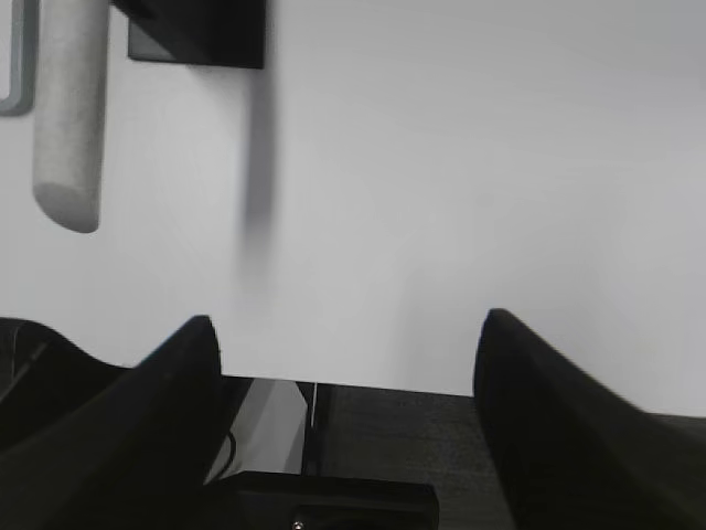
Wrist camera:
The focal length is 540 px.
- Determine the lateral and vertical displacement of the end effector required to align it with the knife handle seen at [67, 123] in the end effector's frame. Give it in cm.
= left: 8.9 and up: 3.6
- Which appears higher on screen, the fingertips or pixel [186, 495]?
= the fingertips
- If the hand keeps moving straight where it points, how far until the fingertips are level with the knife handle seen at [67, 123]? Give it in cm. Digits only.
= 7.8
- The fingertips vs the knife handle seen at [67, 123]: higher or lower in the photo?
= lower
